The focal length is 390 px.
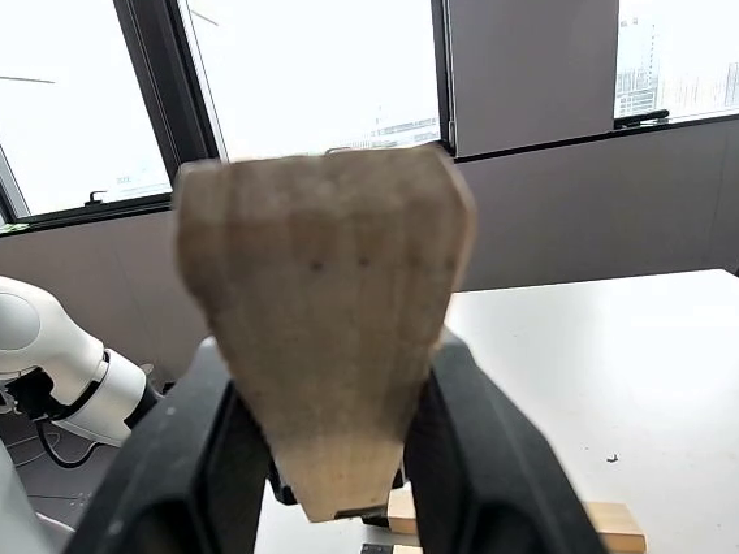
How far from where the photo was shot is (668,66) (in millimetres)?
1340

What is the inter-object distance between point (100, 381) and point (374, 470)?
1.099 feet

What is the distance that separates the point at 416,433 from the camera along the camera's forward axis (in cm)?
7.5

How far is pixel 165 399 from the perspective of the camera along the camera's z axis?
2.56 inches

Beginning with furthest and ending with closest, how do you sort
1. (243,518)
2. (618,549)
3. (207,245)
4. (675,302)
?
(675,302) → (618,549) → (243,518) → (207,245)

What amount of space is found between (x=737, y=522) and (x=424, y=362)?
0.448 m

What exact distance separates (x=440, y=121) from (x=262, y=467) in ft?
4.848

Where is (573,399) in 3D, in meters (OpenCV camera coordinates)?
(0.255, 0.155, 0.505)

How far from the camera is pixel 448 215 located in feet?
0.169

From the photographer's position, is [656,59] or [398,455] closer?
[398,455]

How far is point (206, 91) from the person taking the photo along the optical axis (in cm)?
149.7

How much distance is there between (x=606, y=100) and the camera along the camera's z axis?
4.105 ft

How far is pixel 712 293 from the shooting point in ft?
2.262

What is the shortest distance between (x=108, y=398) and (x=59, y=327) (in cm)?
7.9

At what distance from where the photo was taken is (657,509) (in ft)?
1.178

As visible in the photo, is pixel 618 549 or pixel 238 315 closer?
pixel 238 315

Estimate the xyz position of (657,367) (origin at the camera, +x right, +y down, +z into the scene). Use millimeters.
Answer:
(378, 120, 537)

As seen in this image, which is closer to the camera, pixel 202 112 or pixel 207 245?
pixel 207 245

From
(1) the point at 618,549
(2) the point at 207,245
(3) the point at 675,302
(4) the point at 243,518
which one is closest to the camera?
(2) the point at 207,245

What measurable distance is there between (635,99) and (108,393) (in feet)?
5.454

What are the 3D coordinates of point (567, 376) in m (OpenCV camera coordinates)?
(0.269, 0.136, 0.547)

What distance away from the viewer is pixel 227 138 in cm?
157.3

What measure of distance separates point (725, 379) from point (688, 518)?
233mm
